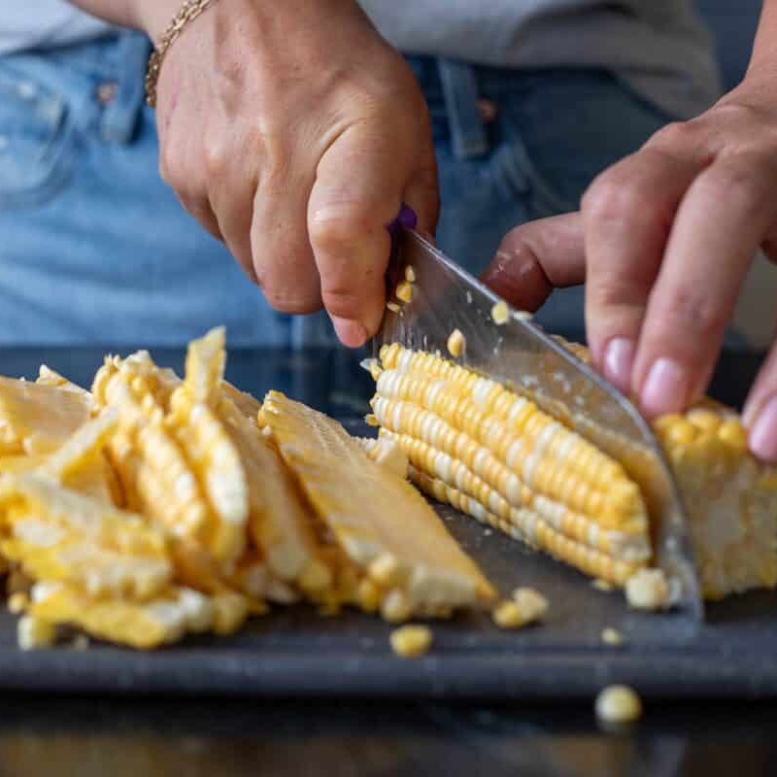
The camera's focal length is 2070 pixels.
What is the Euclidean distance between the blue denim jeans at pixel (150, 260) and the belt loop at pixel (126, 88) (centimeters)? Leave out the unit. 7.9
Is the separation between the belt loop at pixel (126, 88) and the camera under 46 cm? no
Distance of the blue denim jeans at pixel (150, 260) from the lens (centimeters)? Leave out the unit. 89.8
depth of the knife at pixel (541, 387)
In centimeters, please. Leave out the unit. 60.0
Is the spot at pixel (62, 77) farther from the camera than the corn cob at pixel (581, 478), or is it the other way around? spot at pixel (62, 77)
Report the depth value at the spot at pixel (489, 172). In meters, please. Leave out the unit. 0.861
